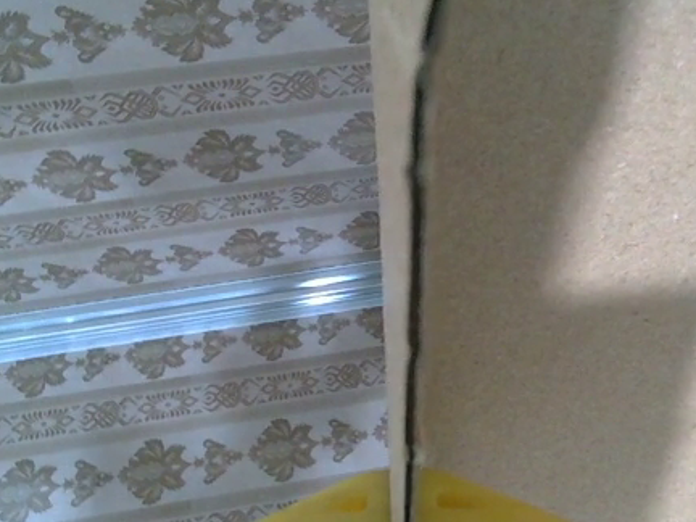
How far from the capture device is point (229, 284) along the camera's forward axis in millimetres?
751

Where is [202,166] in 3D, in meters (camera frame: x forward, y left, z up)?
(0.601, 0.135, 0.088)

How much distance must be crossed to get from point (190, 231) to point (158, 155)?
0.111 meters

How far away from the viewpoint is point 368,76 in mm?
540

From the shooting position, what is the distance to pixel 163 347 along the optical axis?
29.55 inches

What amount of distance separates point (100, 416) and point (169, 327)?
0.121m

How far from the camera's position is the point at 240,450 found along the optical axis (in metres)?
0.676

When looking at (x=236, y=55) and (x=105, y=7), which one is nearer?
(x=105, y=7)

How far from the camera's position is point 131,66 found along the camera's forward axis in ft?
1.651

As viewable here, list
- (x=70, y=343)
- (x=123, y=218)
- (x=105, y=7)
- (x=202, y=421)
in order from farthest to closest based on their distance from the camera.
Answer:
(x=70, y=343)
(x=202, y=421)
(x=123, y=218)
(x=105, y=7)

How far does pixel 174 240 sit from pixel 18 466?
0.946 feet

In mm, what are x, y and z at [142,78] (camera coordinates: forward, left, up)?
(513, 163, 145)

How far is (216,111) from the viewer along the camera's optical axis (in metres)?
0.551

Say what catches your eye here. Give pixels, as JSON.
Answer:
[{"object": "box", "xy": [648, 203]}]

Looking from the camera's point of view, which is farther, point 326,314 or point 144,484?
point 326,314

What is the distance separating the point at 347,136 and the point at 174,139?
15.4cm

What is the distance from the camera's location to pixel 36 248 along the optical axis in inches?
26.13

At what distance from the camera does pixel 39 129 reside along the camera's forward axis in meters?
0.542
